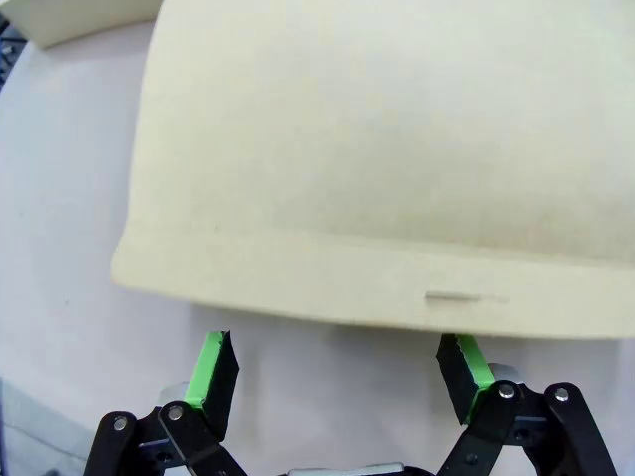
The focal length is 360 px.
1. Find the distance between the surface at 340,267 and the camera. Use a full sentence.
The estimated depth of the surface at 340,267 from the camera is 10.3 cm.
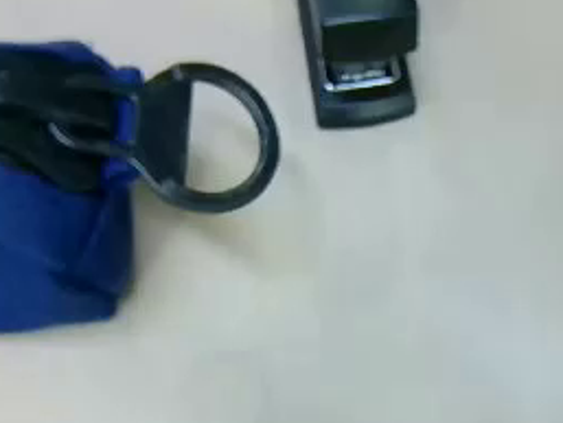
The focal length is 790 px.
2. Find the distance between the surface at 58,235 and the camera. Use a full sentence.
The estimated depth of the surface at 58,235 from the camera is 19.2 cm.
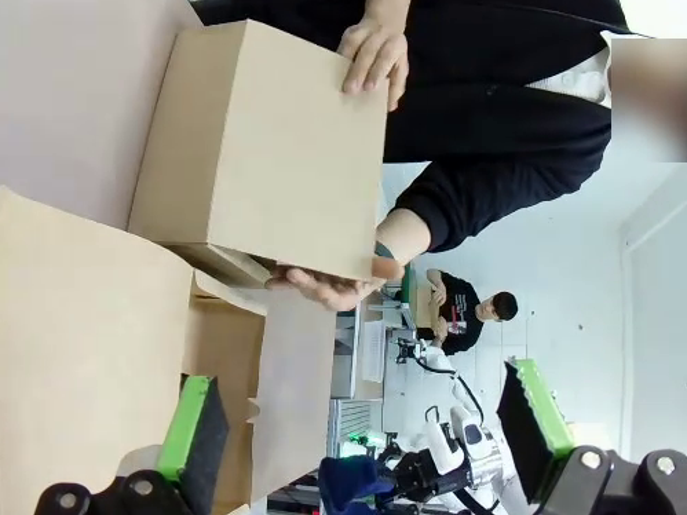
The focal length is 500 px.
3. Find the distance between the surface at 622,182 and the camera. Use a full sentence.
The estimated depth of the surface at 622,182 from the camera is 304.6 cm.
